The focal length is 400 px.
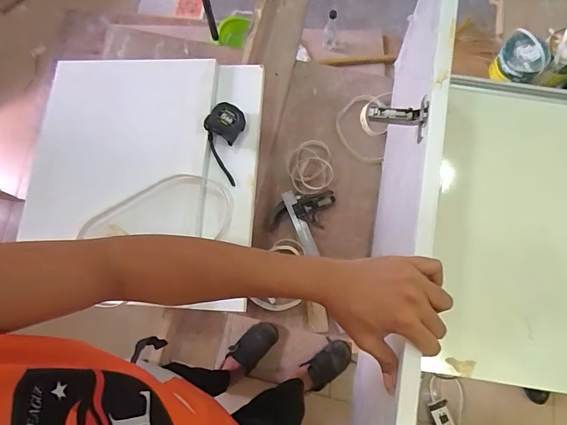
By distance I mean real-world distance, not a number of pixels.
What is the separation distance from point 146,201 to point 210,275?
36.1 centimetres

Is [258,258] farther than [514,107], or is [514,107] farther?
[514,107]

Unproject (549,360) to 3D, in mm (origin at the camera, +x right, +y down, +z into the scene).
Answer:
(498, 277, 746)

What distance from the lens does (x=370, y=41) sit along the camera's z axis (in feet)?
5.958

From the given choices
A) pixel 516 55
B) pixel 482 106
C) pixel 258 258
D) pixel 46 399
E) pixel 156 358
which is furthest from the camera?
pixel 516 55

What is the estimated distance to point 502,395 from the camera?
4.944ft

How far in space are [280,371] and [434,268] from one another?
1174 millimetres

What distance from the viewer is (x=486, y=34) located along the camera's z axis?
176.3cm

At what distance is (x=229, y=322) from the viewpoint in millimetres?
1553

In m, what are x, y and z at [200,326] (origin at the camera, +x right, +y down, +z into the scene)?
(-0.165, 0.226, 0.793)

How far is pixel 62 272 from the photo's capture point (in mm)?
382

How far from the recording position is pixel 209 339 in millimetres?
799

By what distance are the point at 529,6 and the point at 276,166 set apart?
1723mm

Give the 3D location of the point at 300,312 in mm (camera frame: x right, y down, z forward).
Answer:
(34, 201, 803)

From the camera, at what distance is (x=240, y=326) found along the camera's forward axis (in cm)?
154.2

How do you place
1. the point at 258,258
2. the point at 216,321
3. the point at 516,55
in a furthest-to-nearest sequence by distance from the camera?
the point at 516,55, the point at 216,321, the point at 258,258

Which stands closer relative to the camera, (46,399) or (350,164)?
(46,399)

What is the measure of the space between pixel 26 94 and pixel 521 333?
2137mm

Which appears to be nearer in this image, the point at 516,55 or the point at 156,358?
the point at 156,358

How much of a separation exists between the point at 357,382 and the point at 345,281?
1.168 metres

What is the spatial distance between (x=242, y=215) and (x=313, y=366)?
0.920 metres

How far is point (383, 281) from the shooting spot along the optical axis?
1.430ft

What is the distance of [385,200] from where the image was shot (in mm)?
841
